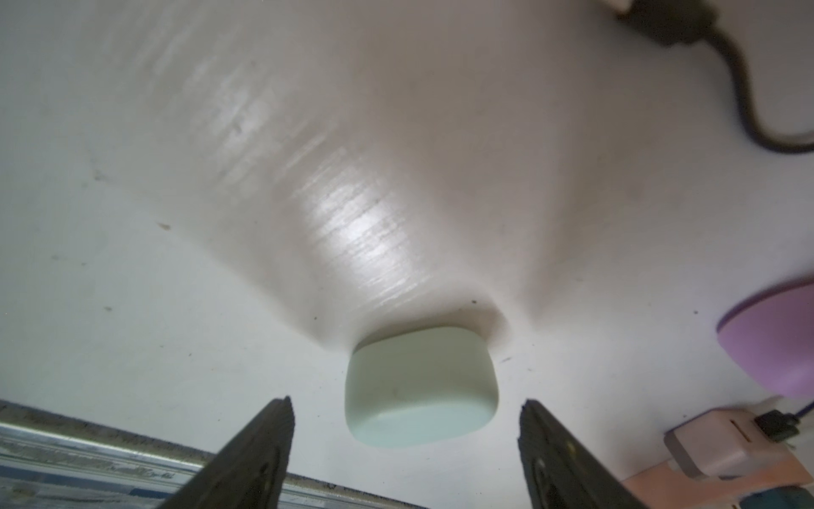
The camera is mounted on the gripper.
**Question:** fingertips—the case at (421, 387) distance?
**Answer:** 0.010m

